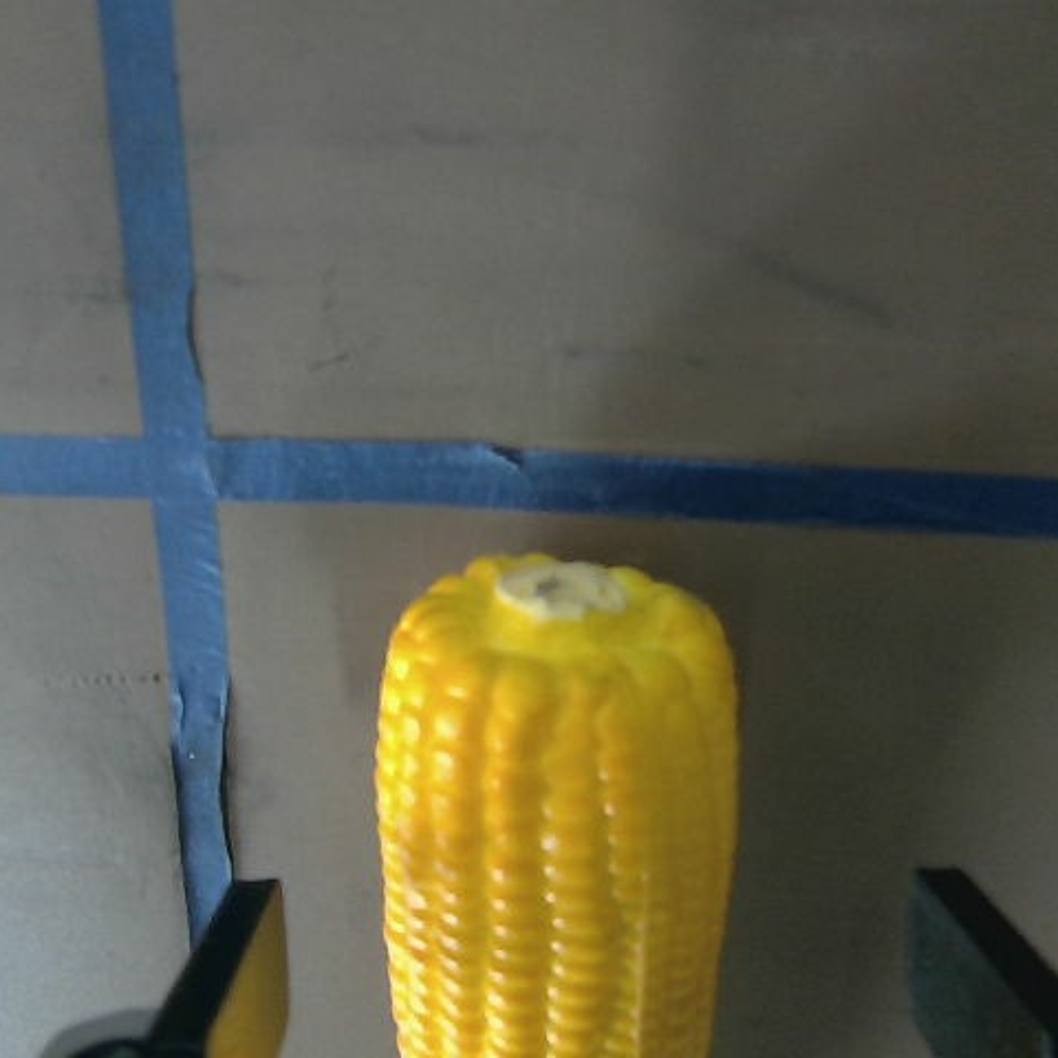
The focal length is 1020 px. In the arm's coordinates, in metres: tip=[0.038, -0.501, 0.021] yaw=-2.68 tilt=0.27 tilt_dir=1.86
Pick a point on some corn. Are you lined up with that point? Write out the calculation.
Corn: at (558, 748)
Where the gripper would land: (587, 898)
Gap right in the image ≈ -0.005 m
Gap up in the image ≈ 0.042 m
Image right, in the arm's axes = (cos(yaw), sin(yaw)) = (cos(-2.68), sin(-2.68)) = (-0.895, -0.445)
Image up, in the arm's axes = (-sin(yaw), cos(yaw)) = (0.445, -0.895)
Move = gap right · image right + gap up · image up = -0.005 · (-0.895, -0.445) + 0.042 · (0.445, -0.895) = (0.023, -0.035) m
Goal = tip + move = (0.038, -0.501) + (0.023, -0.035) = (0.061, -0.536) m
Length of the move = √(0.023² + (-0.035)²) = 0.042 m
Lined up (within 0.02 m)? 0.042 ≥ 0.02, so no
